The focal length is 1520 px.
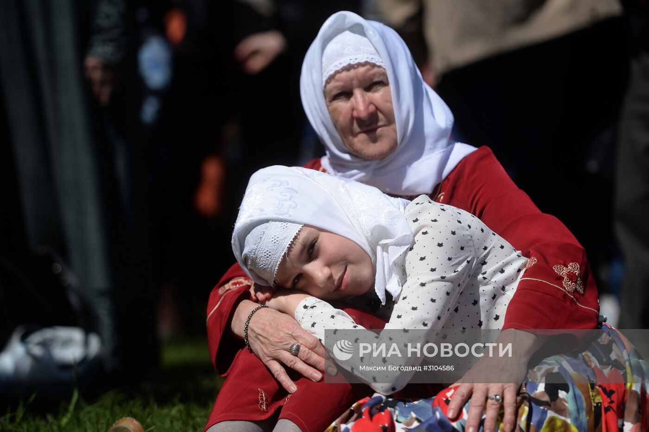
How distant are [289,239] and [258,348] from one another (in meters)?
0.51

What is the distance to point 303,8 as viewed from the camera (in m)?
11.9

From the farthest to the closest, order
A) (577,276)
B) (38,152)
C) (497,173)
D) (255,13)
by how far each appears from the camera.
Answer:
(255,13)
(38,152)
(497,173)
(577,276)

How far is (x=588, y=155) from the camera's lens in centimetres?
988

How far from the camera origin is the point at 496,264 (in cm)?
500

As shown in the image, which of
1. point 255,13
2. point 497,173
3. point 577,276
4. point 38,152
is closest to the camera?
point 577,276

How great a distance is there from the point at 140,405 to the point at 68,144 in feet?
8.25

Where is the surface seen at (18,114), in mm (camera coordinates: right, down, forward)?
(-1783, -590, 8875)

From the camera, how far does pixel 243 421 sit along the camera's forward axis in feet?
16.2

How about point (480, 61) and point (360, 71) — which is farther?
point (480, 61)

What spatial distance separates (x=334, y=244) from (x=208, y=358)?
5.54 meters

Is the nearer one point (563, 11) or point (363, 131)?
point (363, 131)

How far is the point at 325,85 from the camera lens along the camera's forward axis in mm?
6496

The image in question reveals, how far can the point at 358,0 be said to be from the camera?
12.0m

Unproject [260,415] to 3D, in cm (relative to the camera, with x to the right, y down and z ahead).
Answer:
(-21, 65, 498)

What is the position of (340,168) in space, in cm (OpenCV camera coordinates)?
(7, -20, 654)

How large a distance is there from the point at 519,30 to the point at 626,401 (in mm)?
5323

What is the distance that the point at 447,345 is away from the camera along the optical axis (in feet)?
15.6

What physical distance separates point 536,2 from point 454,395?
5.58 metres

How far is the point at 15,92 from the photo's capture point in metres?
8.83

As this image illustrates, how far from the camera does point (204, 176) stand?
47.3 ft

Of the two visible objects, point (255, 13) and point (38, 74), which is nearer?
point (38, 74)

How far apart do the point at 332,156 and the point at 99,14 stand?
2.93 metres
